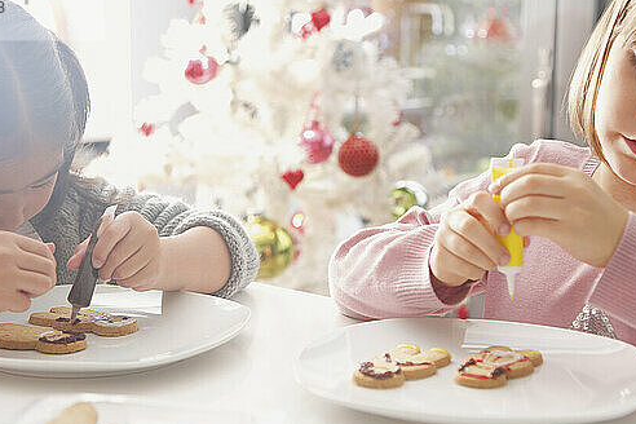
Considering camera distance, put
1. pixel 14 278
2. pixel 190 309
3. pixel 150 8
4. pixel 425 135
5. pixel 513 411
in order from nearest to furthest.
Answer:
pixel 513 411, pixel 14 278, pixel 190 309, pixel 150 8, pixel 425 135

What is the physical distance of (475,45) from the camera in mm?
2516

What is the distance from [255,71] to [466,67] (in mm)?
810

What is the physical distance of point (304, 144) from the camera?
200 cm

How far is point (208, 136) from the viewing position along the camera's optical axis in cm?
204

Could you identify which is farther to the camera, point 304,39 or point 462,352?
point 304,39

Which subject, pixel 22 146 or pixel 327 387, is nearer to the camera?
pixel 327 387

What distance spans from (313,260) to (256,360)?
1393 millimetres

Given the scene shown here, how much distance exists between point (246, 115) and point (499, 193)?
57.4 inches

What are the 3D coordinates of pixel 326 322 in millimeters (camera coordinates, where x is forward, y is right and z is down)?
(859, 9, 119)

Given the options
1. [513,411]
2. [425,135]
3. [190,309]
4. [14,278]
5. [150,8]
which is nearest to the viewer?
[513,411]

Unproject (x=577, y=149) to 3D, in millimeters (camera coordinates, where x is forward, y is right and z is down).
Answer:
(1046, 337, -82)

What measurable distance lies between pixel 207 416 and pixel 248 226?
1.29 meters

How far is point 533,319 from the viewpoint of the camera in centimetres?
97

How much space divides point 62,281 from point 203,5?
1.29m

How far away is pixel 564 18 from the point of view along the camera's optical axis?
7.50ft

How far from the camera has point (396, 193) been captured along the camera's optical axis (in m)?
2.09

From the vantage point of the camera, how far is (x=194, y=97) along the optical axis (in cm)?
203

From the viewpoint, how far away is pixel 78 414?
589mm

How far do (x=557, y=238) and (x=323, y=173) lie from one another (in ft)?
4.77

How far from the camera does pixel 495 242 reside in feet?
2.33

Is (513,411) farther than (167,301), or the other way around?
(167,301)

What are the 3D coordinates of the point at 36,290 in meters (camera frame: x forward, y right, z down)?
(0.72, -0.25, 0.07)
